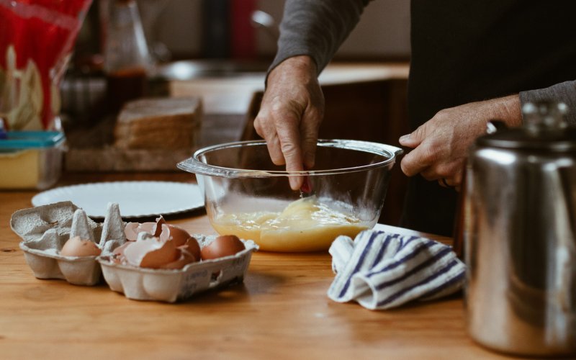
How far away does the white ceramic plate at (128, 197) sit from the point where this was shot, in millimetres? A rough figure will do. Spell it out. One thousand seven hundred forty millimetres
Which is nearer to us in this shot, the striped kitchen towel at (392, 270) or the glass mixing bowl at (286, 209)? The striped kitchen towel
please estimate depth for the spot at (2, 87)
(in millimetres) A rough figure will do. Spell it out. One thousand eight hundred sixty-one millimetres
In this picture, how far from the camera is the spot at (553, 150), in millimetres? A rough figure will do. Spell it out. One thousand sixteen millimetres
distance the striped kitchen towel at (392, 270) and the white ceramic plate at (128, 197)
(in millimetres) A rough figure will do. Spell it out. Six hundred fifty-five millimetres
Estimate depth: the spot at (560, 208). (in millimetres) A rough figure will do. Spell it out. One thousand twenty-three millimetres
